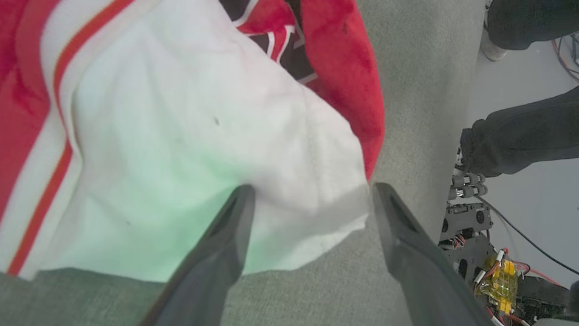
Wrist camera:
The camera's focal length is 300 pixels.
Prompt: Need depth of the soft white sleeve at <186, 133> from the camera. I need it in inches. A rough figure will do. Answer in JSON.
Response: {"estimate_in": 4}

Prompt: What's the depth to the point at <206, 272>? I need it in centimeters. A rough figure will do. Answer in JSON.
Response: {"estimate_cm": 8}

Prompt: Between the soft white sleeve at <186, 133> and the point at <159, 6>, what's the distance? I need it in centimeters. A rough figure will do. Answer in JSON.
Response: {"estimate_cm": 4}

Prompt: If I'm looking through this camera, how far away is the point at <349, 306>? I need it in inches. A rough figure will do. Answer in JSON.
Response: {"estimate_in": 7}

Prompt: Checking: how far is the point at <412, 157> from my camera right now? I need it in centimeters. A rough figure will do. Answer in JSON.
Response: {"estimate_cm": 23}

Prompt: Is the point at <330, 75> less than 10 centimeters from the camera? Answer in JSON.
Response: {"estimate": false}

